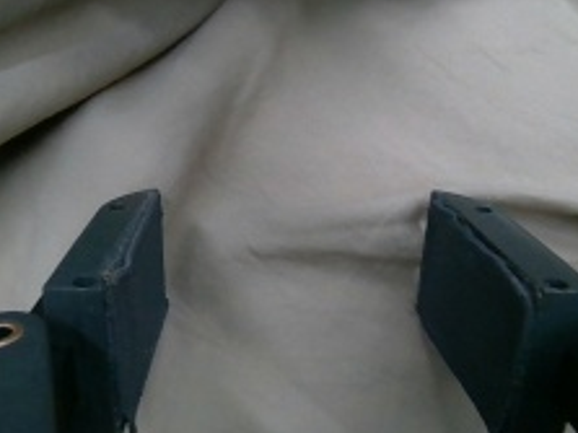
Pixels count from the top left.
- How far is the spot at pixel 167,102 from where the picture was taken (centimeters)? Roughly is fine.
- around 12 cm
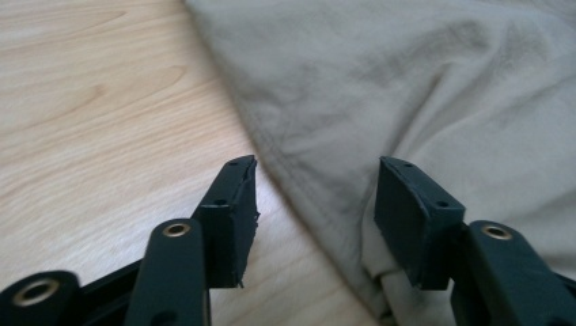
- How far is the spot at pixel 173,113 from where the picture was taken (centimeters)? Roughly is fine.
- around 15 cm
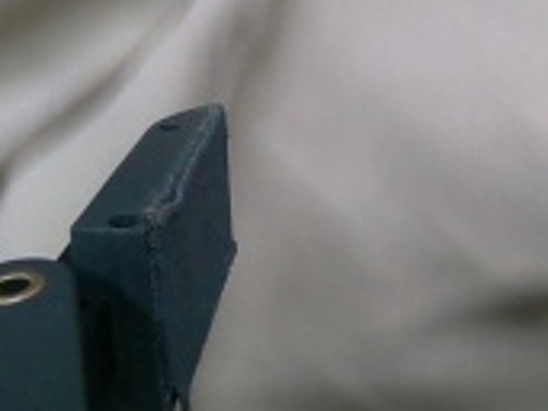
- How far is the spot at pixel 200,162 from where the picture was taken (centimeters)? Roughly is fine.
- around 9 cm
